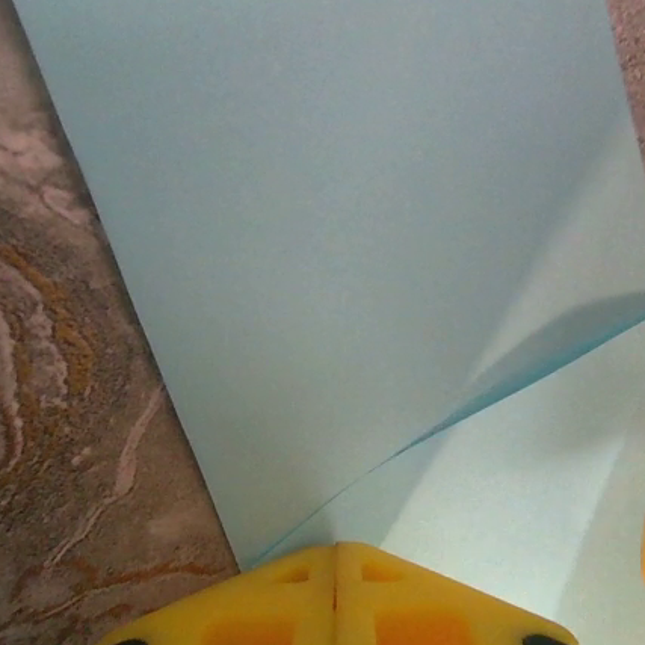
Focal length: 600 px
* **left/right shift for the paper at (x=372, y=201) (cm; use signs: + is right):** 0.6
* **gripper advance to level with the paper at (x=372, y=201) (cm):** 1.9
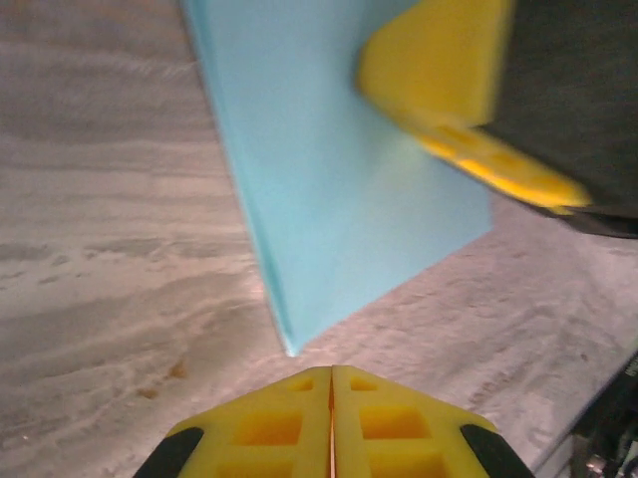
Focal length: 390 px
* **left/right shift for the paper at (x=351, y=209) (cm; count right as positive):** 0.6
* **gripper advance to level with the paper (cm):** 3.9
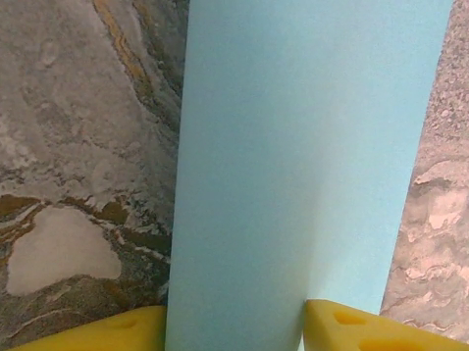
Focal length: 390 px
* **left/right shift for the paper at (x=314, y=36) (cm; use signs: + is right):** 1.8
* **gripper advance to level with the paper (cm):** 2.2
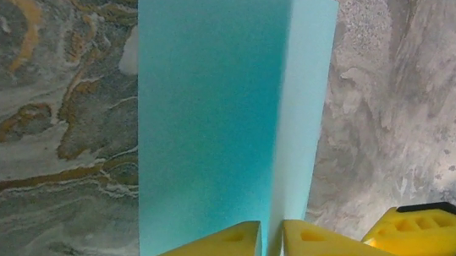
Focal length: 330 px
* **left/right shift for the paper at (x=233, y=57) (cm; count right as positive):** -1.1
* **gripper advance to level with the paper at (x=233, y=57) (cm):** 2.8
